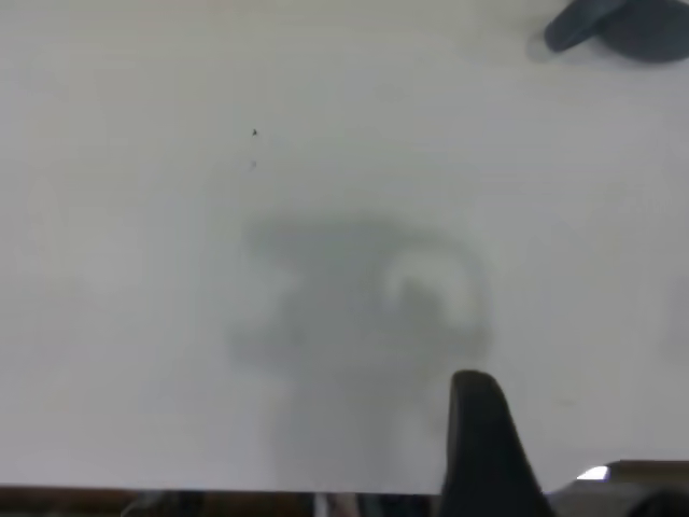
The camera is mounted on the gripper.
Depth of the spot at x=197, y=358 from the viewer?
around 44.2 cm
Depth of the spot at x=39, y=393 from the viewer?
around 44.8 cm
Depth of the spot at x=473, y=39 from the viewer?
around 43.6 cm
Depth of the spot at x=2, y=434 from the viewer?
around 45.0 cm
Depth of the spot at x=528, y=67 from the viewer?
around 43.3 cm
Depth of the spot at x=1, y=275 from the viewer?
around 45.1 cm
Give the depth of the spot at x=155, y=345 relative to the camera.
around 44.4 cm
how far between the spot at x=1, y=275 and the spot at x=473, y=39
around 35.3 cm
